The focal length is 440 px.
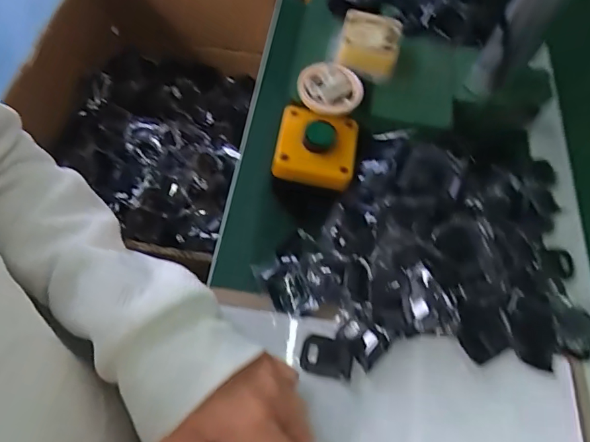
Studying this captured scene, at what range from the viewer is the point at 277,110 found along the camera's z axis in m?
0.464

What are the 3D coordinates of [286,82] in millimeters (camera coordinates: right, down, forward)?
(-9, -140, 444)

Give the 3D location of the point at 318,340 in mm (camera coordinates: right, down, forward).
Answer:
(18, 94, 346)

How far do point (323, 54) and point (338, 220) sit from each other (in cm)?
16.5

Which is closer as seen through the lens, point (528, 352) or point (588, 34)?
point (528, 352)

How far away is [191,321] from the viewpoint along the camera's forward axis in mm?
282

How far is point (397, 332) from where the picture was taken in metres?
0.343

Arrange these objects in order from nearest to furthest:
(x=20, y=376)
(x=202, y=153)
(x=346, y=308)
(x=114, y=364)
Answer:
(x=20, y=376)
(x=114, y=364)
(x=346, y=308)
(x=202, y=153)

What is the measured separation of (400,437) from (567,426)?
126 millimetres

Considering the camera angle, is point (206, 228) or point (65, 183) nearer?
point (65, 183)

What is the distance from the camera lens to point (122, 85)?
0.662 m

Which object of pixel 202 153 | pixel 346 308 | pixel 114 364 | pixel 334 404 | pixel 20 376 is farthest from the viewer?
pixel 202 153

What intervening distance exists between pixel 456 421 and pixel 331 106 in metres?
0.269

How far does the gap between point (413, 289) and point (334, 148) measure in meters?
0.134

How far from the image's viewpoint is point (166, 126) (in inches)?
23.92

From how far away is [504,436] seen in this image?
12.79 inches

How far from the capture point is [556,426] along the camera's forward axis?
33.0 cm

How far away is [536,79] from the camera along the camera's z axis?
16.65 inches

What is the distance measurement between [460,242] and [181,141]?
1.302ft

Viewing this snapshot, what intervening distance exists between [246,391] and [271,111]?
0.299 m

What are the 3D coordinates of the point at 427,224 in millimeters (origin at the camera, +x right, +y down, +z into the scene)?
(103, 3, 343)

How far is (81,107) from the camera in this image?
0.644m

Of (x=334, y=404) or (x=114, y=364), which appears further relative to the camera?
(x=334, y=404)
